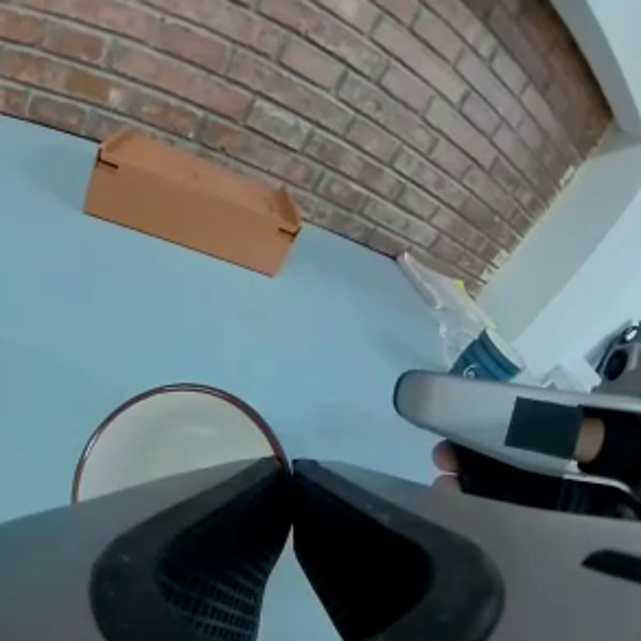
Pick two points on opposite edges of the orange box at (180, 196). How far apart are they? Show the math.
Actual span ≈ 23.7 cm
Edge pixels: (92, 166), (297, 236)
Span in the image = √((297 - 92)² + (236 - 166)²) = 217 px
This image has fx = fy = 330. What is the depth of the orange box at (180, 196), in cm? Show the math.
Depth = focal length · actual span / span in the image = 330 · 23.7 / 217 = 36.0 cm
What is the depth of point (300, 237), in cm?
57.7
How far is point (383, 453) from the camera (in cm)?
28.0
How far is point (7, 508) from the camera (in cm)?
12.4
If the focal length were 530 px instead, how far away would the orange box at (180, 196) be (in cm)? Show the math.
Depth = focal length · actual span / span in the image = 530 · 23.7 / 217 = 57.9 cm
